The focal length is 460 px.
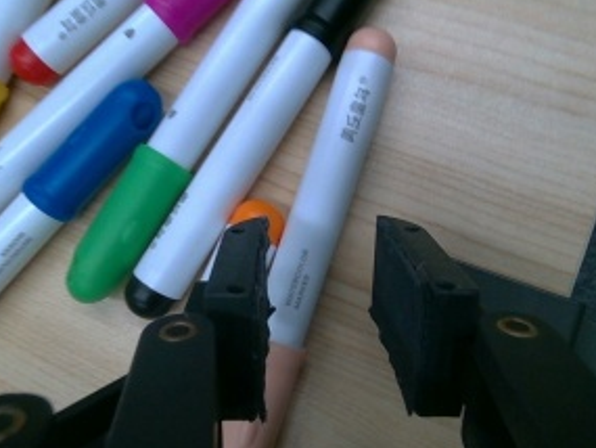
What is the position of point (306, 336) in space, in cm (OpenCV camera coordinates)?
(0.2, 3.1, 12.5)

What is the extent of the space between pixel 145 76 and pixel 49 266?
0.068m

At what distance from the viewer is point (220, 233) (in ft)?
0.418

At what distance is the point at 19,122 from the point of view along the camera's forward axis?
0.133 m

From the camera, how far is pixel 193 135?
4.97 inches

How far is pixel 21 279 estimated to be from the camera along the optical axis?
141 mm

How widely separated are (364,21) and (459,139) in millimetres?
46

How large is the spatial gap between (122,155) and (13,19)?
0.191 feet

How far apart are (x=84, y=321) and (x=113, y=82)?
7.3 centimetres

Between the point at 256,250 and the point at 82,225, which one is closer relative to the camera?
the point at 256,250

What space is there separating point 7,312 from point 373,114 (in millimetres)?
128

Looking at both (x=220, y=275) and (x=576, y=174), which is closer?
(x=220, y=275)

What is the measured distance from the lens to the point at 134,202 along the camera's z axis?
4.83 inches

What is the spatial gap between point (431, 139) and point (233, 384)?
9.2cm

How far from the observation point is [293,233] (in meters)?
0.123

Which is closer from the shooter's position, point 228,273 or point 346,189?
point 228,273

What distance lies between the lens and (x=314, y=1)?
0.425ft

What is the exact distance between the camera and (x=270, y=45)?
13.2 centimetres

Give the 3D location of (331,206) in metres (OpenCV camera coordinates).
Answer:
(0.009, -0.005, 0.123)

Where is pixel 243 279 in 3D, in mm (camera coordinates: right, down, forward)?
(-9, 9, 74)

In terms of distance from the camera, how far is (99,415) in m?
0.065
